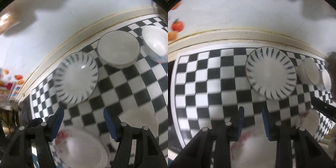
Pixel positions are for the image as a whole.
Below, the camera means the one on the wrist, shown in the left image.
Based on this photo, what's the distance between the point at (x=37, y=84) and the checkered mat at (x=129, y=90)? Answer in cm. 45 cm
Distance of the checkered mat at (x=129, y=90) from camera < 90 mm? no
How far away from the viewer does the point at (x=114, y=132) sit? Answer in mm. 64 mm
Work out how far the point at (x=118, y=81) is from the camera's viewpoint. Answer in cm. 21 cm
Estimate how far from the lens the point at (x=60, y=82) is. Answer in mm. 285 mm
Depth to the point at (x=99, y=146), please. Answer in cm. 17 cm
